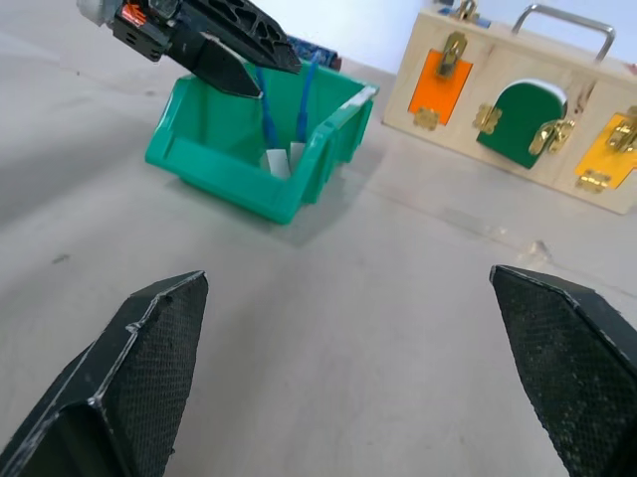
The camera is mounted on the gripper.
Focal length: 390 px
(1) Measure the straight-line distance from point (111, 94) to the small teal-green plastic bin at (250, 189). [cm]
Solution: 22.1 cm
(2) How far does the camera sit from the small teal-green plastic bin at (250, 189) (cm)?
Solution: 26.6 cm
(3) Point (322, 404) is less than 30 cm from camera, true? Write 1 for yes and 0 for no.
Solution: 1
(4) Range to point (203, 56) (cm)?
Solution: 25.4 cm
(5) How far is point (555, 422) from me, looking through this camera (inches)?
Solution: 2.9 in
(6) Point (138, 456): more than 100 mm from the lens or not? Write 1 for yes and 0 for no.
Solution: 0
